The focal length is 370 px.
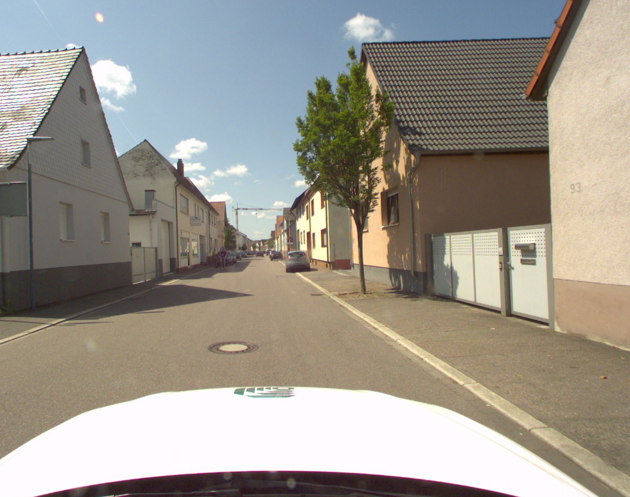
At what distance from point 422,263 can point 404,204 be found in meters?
2.09

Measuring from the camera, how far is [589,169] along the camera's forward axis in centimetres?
605

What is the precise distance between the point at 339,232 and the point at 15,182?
60.5ft

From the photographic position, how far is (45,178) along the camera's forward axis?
10376mm

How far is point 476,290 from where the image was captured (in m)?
9.16

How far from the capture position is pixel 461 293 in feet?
32.1

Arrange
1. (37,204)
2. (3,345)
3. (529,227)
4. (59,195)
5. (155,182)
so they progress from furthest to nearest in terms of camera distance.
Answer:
(155,182) > (59,195) > (37,204) > (529,227) > (3,345)

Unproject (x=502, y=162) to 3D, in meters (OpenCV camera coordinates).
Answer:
(5.35, -2.51, 11.83)

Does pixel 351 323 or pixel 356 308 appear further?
pixel 356 308

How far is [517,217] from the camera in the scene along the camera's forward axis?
1183cm

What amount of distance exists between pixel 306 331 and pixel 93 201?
37.0 ft

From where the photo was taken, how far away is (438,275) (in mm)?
10936

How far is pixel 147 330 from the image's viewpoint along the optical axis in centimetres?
690

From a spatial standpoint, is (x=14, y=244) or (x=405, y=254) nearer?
(x=14, y=244)

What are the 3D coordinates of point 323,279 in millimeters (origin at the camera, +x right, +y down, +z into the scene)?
(254, 1505, 18250)

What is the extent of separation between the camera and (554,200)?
22.0 feet

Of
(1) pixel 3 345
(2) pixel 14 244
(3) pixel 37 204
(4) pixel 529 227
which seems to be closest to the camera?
(1) pixel 3 345

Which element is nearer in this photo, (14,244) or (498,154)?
(14,244)

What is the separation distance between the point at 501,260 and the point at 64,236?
12.9 metres

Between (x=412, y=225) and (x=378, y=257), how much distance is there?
372 centimetres

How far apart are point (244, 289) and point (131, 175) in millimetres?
17515

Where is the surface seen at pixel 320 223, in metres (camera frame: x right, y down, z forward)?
(0.18, -1.85, 28.32)

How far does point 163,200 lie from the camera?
26355 mm
